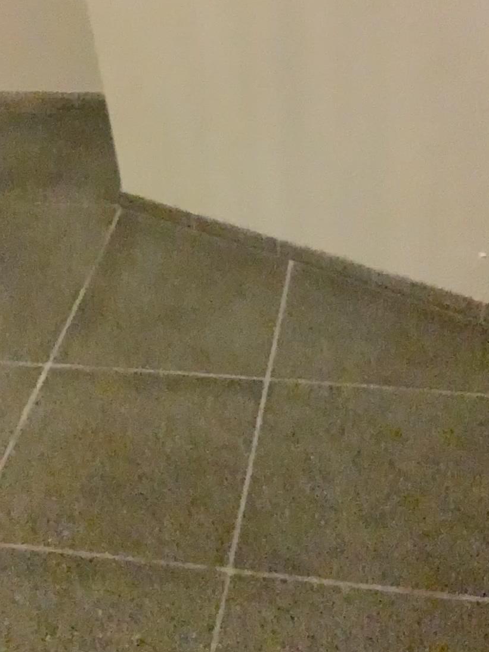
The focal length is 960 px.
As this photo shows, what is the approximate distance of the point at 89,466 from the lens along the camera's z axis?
7.34 feet

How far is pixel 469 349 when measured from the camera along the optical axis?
7.93 feet

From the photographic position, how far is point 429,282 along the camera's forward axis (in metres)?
2.54

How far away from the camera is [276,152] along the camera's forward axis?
255cm

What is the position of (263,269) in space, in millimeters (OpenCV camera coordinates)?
(54, -163, 2722)

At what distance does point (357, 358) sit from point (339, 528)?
0.52 metres

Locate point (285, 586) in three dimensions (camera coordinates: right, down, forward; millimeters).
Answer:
(80, 513, 1956)

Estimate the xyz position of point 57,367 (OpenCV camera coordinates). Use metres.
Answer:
(-0.48, 0.11, 2.48)

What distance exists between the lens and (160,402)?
2.37m

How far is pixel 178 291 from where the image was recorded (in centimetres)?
269

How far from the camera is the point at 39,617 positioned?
6.37ft

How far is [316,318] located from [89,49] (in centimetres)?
156

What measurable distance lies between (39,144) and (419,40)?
1.70 m

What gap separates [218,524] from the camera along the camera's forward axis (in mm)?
2084

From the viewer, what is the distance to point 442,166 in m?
2.29
